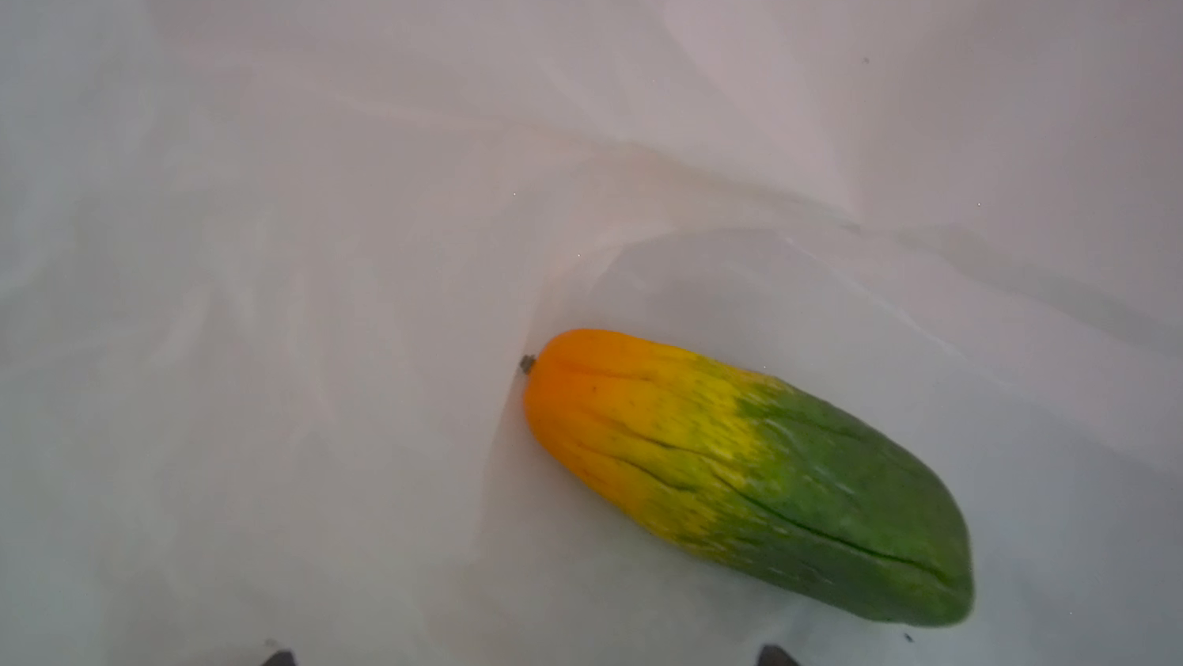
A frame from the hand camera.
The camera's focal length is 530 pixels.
For the orange-green fruit, the width is 2 inches.
The range from the camera to the orange-green fruit is 5 inches.
